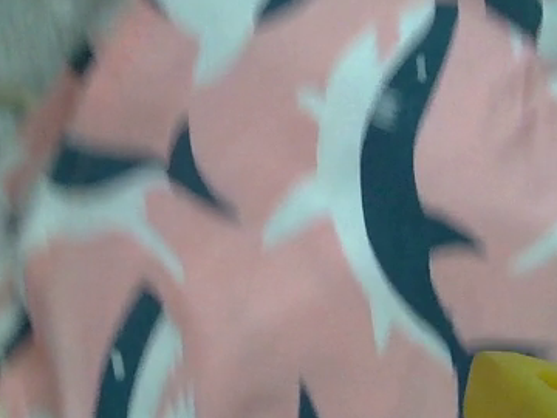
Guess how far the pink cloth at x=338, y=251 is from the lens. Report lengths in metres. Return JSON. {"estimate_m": 0.236}
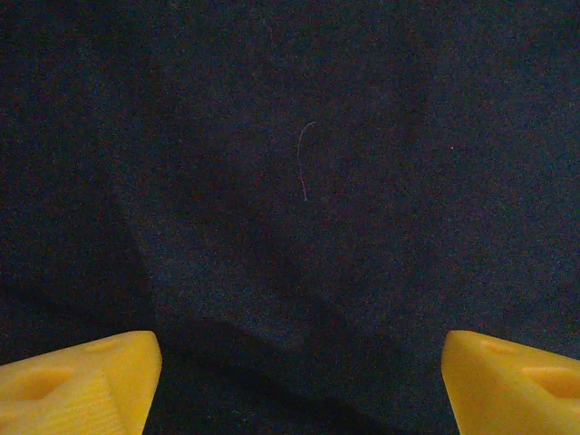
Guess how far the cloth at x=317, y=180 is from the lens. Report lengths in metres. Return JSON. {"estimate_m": 0.103}
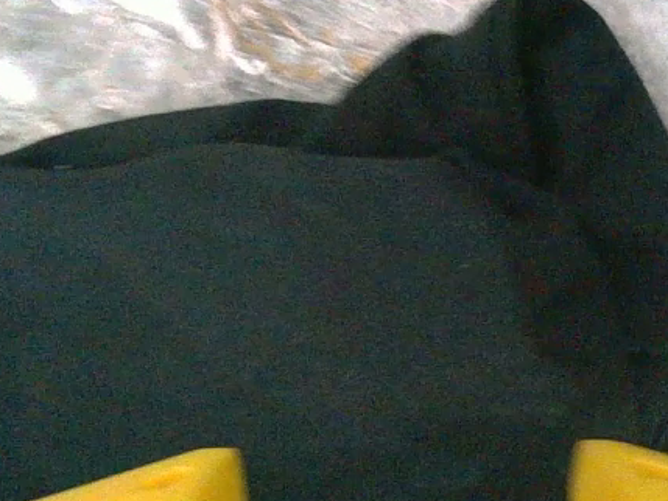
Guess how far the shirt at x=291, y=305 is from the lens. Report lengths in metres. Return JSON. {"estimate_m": 0.141}
